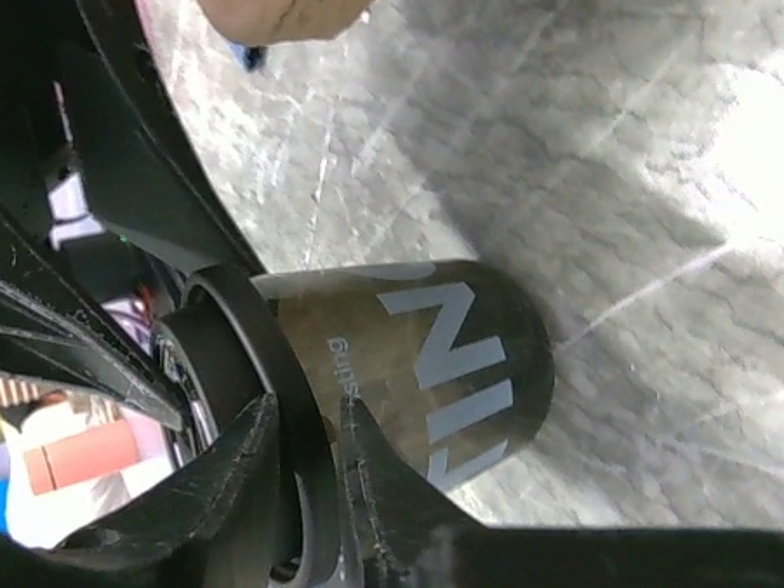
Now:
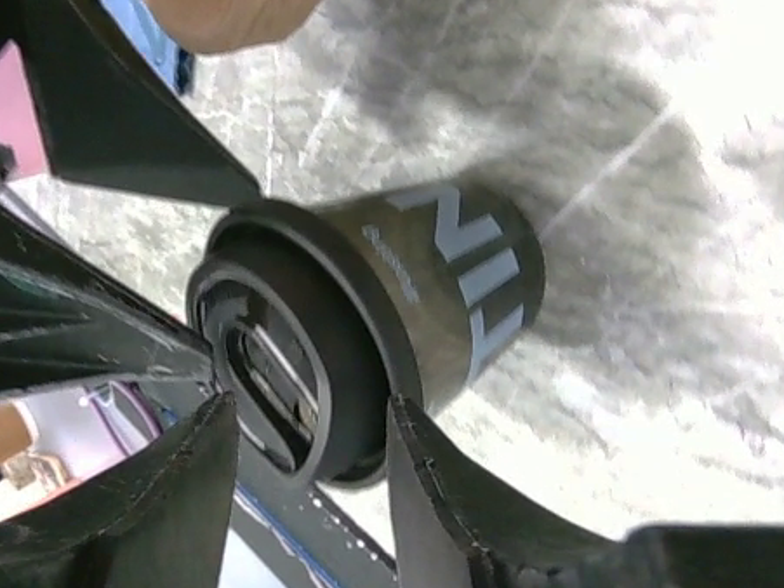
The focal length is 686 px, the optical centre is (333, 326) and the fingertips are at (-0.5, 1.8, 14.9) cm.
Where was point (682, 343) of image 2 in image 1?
[732, 501]
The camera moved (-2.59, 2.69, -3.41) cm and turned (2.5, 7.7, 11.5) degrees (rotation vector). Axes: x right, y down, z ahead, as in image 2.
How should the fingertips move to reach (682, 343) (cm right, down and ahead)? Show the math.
In image 1: (732, 501)
Lens distortion: small
Corrected for the turn = (732, 501) rotated by (-2.5, -7.7, -11.5) degrees = (648, 450)
Disparity in y = 450 - 343 = 107 px
Pixels from centre = 450 - 326 = 124 px
Depth = (focal length * move down - pixels from centre * move ahead) / disparity = (686 * 2.69 - 124 * (-3.41)) / 107 = (1845.34 - (-422.84)) / 107 = 2268.18 / 107 = 21.2 cm
Right of the camera = (x - centre x) * depth / focal length = (682 - 333) * 21.2 / 686 = 10.8 cm
Down from the camera = (y - centre y) * depth / focal length = (343 - 326) * 21.2 / 686 = 0.5 cm
Offset = (right, down, depth) - fingertips = (10.8, 0.5, 21.2) - (-0.5, 1.8, 14.9) = (11.3, -1.3, 6.3) cm
Between the fingers? no
